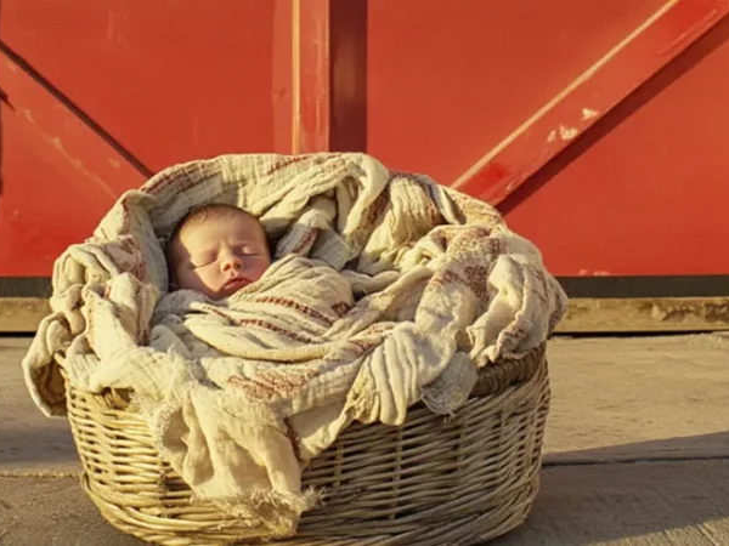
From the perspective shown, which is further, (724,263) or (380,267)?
(724,263)

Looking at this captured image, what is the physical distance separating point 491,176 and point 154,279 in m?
2.36

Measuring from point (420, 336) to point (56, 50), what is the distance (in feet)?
9.82

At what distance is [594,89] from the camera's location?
521 cm

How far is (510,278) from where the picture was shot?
2.74 metres

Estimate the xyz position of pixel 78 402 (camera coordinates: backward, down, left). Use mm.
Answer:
(-2668, 226, 501)

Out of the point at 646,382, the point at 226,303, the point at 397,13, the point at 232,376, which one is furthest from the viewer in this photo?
the point at 397,13

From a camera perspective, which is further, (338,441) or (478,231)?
(478,231)

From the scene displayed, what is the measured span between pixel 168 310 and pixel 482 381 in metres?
0.65

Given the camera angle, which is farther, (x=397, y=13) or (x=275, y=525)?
(x=397, y=13)

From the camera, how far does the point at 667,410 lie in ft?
12.9

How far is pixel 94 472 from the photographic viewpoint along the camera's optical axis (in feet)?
8.85

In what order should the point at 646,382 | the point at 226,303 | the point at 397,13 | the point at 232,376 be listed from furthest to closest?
the point at 397,13, the point at 646,382, the point at 226,303, the point at 232,376

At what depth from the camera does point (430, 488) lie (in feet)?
8.36

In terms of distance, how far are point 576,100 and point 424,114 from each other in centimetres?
51

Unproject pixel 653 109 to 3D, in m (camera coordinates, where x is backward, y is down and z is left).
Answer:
(-5.24, -0.55, -0.98)

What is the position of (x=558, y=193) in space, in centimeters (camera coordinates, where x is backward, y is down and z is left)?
(-527, -27, -66)

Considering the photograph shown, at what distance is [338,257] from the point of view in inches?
129

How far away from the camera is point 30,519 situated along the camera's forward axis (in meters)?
2.83

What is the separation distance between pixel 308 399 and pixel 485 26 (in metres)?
3.03

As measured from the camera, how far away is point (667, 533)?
108 inches

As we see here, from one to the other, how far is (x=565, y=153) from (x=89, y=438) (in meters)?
2.92

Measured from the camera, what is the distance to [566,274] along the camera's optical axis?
528cm
